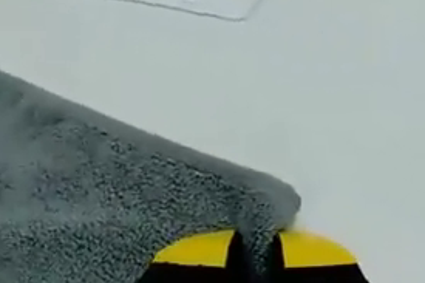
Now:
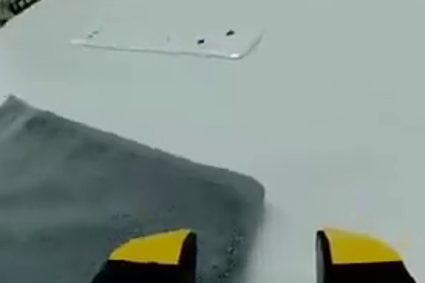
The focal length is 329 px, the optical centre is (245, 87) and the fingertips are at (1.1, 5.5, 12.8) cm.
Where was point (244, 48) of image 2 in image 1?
[244, 9]
